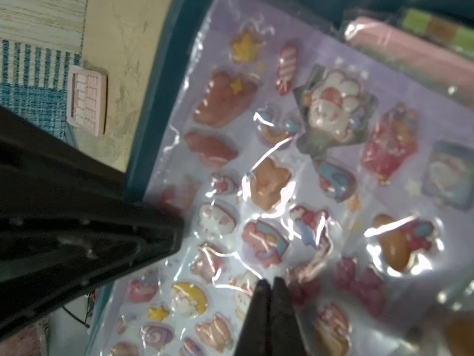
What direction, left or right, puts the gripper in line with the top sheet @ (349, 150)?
The answer is right.

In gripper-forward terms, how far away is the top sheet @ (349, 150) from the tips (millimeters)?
About 8 mm along the axis.

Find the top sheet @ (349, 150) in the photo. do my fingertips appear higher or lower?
The fingertips are lower in the photo.

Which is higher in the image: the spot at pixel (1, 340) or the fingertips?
The fingertips are higher in the image.

